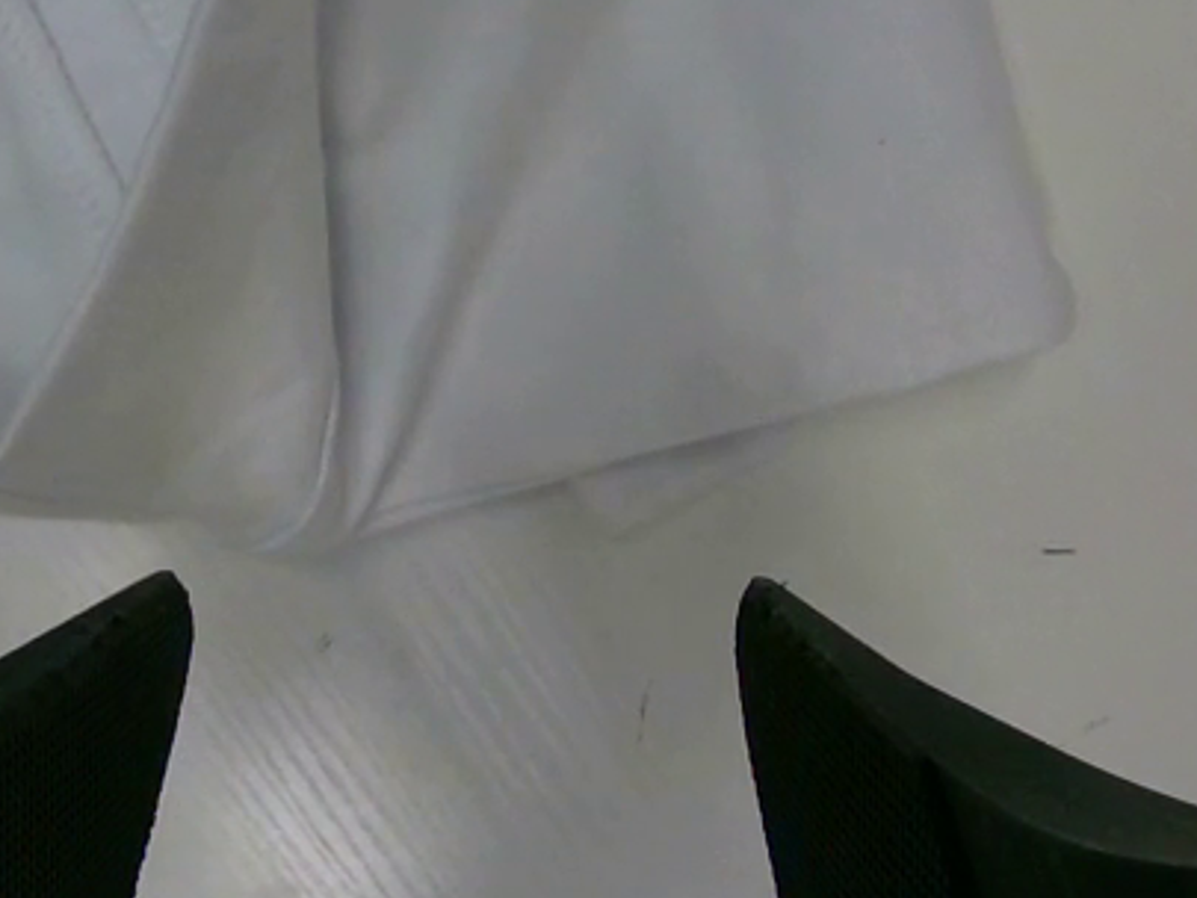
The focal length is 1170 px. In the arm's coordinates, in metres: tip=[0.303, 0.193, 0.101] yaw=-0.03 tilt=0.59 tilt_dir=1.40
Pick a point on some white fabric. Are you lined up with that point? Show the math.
White fabric: at (273, 149)
Spot straight below the gripper: (438, 424)
Gap right in the picture ≈ -0.030 m
Gap up in the picture ≈ 0.053 m
Picture right, in the arm's axes = (cos(yaw), sin(yaw)) = (cos(-0.03), sin(-0.03)) = (1.000, -0.030)
Picture up, in the arm's axes = (-sin(yaw), cos(yaw)) = (0.030, 1.000)
Move = gap right · picture right + gap up · picture up = -0.030 · (1.000, -0.030) + 0.053 · (0.030, 1.000) = (-0.028, 0.054) m
New position = tip + move = (0.303, 0.193) + (-0.028, 0.054) = (0.275, 0.247) m
Length of the move = √((-0.028)² + 0.054²) = 0.061 m
Lined up (within 0.02 m)? 0.061 ≥ 0.02, so no
